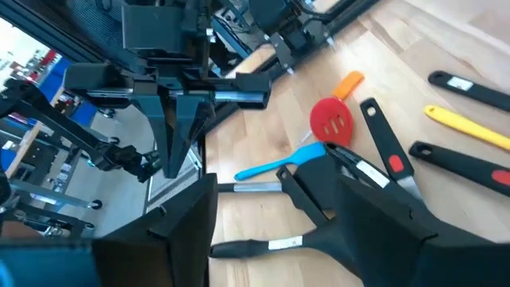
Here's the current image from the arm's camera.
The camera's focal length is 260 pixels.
Input: Tearing strips off a print of this image starting at its bottom, which of the blue-handled spatula seen at (271, 167) or the orange handle seen at (348, 84) is torn away first?
Output: the blue-handled spatula
Input: Reading this photo left to right like a line of text, which comes first, the orange handle seen at (348, 84) or the blue-handled spatula seen at (271, 167)?
Output: the blue-handled spatula
Input: On the horizontal interval spanning the centers of the orange handle seen at (348, 84) and the blue-handled spatula seen at (271, 167), which end, right or left, is the orange handle seen at (348, 84) at?
Output: right
